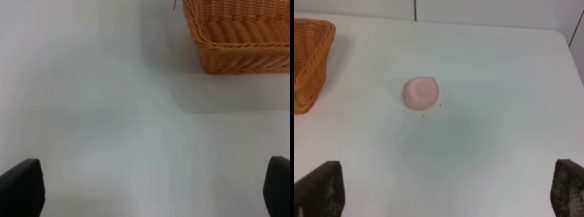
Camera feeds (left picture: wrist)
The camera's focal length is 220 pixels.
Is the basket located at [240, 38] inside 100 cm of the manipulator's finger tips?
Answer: Yes
